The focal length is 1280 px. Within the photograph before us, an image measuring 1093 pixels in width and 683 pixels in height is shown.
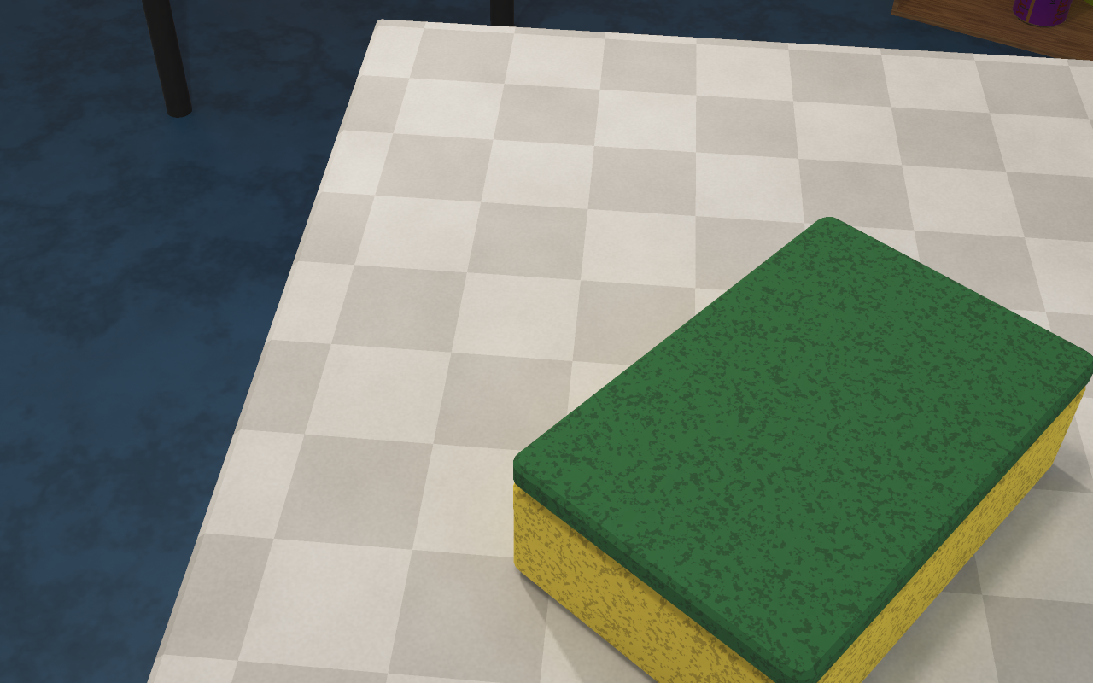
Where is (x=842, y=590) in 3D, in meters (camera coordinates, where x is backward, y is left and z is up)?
(-0.215, -0.050, -0.042)

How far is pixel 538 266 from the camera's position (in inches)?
12.73

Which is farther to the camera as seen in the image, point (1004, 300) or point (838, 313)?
point (1004, 300)

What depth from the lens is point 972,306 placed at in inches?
10.48

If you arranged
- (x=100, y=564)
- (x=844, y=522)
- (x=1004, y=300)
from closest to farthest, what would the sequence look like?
(x=844, y=522) → (x=1004, y=300) → (x=100, y=564)

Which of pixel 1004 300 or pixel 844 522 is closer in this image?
pixel 844 522

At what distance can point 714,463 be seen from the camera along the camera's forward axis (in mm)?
235

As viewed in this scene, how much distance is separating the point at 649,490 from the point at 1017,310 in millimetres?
133

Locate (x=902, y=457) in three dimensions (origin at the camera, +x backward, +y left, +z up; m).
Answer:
(-0.237, -0.066, -0.021)

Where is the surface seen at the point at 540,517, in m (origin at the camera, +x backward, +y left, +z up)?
(-0.237, 0.001, -0.032)

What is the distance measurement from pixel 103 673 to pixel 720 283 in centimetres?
76.9

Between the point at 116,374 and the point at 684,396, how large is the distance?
39.53 inches

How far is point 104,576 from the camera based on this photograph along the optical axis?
1.004m

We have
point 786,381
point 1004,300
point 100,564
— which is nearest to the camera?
point 786,381

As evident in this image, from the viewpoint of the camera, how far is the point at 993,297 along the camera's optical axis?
0.318 meters

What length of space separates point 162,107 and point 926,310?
132.9 cm

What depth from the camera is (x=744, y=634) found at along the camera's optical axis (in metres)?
0.209

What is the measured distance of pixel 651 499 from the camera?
0.229 meters

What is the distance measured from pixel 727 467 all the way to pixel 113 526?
900mm

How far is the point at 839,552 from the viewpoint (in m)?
0.221

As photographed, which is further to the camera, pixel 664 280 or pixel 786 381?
pixel 664 280

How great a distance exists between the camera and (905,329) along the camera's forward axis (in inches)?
10.28

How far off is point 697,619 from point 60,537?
92.1 centimetres
